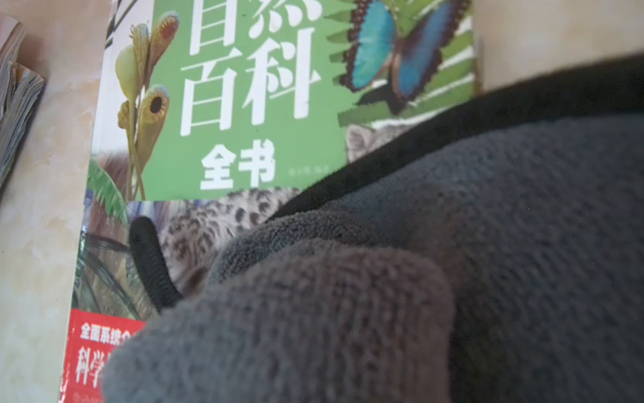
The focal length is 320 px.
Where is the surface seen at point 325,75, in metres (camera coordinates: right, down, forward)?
(0.000, -0.044, 0.122)

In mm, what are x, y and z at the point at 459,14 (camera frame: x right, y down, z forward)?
(43, -55, 111)

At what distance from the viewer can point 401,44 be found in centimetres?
11.5

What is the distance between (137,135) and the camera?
149mm

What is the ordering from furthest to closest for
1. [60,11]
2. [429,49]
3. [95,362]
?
[60,11] → [95,362] → [429,49]

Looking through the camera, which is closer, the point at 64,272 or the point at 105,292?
the point at 105,292

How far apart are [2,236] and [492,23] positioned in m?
0.33

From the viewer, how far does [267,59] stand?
5.21 inches

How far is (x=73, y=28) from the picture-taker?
0.751 feet

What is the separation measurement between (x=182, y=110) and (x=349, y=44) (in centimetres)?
7.8

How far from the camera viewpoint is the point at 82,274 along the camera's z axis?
145 millimetres

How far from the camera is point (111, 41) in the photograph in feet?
0.55

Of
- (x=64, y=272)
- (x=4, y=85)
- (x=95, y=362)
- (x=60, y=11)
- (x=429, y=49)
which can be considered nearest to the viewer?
(x=429, y=49)

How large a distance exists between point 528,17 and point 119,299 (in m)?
0.20

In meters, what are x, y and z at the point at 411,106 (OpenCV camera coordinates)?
(0.028, -0.028, 0.110)

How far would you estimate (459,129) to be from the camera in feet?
0.32

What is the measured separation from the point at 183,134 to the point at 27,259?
0.564ft

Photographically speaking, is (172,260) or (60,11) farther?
(60,11)

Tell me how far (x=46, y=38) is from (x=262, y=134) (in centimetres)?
24.9

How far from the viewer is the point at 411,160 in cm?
9.8

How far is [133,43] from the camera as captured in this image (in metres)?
0.16
